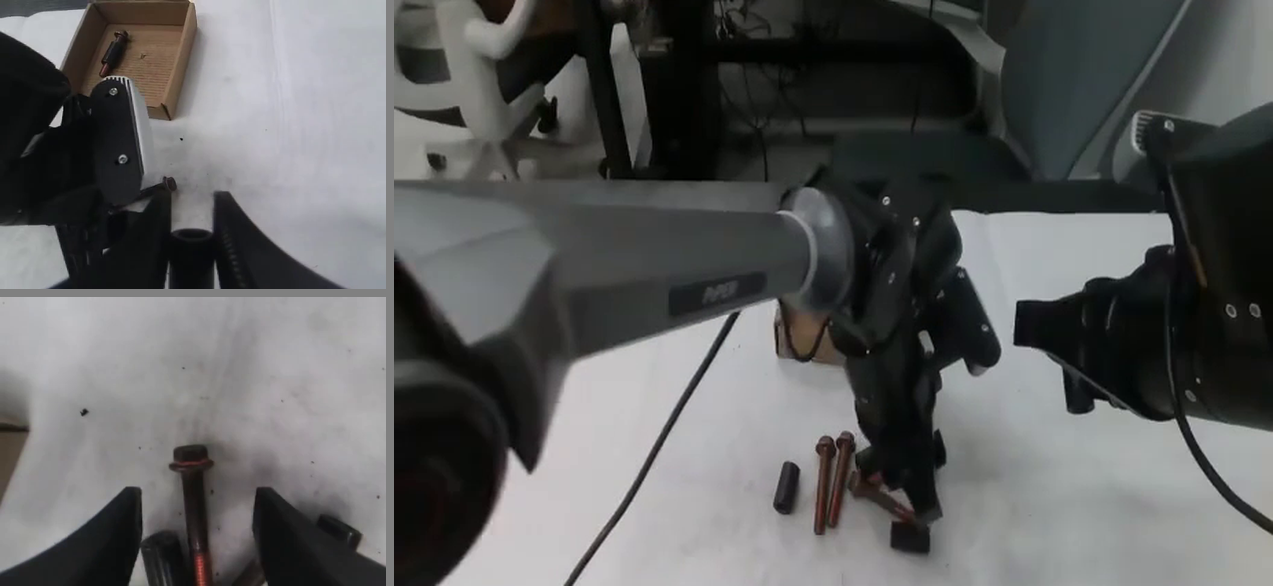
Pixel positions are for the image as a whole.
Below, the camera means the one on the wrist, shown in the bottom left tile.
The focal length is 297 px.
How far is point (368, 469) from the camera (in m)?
0.142
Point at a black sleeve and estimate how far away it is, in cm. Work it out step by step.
Position in the image: (161, 558)
Edge pixels: (145, 569), (183, 555)
Size in the image = √((183 - 145)² + (569 - 555)²) = 40 px
Real size ≈ 1.6 cm
Depth = focal length × real size / size in the image = 297 × 1.6 / 40 = 11.9 cm
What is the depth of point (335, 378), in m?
0.143
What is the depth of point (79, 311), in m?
0.151
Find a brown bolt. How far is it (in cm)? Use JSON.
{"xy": [193, 496], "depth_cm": 13.4}
